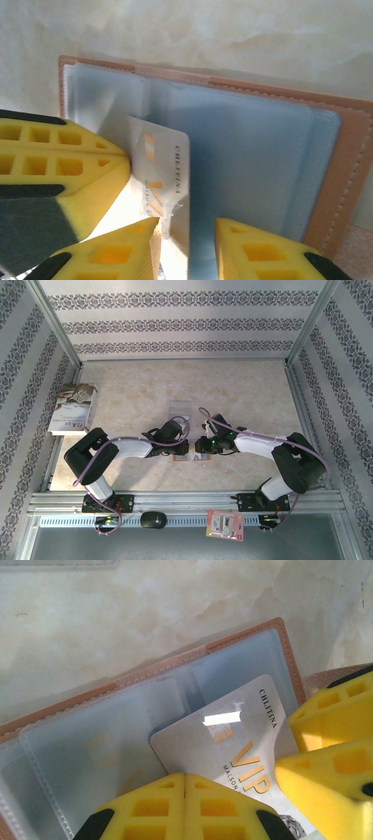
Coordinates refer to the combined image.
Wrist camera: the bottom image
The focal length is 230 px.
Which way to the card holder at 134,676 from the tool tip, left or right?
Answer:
Left.
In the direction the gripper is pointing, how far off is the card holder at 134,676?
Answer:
Approximately 1.8 centimeters.
